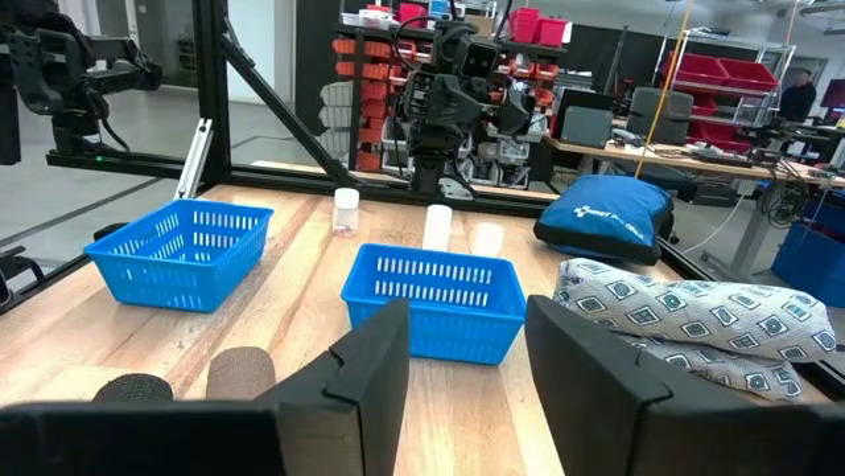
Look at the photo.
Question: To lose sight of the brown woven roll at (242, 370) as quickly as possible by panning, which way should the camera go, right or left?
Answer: Right.

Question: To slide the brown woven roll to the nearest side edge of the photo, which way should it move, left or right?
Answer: Left.

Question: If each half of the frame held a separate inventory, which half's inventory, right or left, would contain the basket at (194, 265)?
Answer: Left.

